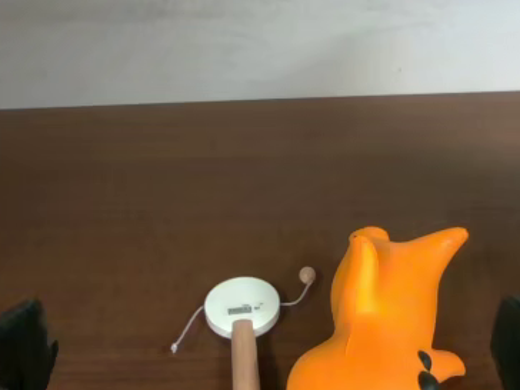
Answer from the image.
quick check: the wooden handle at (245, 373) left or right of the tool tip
The wooden handle at (245, 373) is positioned to the gripper's left.

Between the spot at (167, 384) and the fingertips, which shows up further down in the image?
In the image, the spot at (167, 384) appears further down.

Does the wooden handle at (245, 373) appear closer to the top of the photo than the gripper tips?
Nope.

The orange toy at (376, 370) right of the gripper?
yep

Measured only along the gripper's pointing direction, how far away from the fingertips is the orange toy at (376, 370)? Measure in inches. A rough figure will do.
Along the gripper's pointing direction, the orange toy at (376, 370) lies ahead of the fingertips by 3 inches.

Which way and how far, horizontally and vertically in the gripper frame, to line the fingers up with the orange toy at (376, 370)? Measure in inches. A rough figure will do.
The alignment correction needed for the orange toy at (376, 370) in the gripper's own frame is 2 inches right and 4 inches down.

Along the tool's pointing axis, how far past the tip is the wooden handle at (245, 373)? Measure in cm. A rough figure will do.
Ignoring sideways offset, the wooden handle at (245, 373) is ahead of the fingertips along the gripper's axis by 11 centimeters.

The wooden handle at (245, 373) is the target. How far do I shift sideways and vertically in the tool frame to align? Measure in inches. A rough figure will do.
Aligning the claw with the wooden handle at (245, 373) in gripper coordinates takes 1 inch left and 6 inches down.

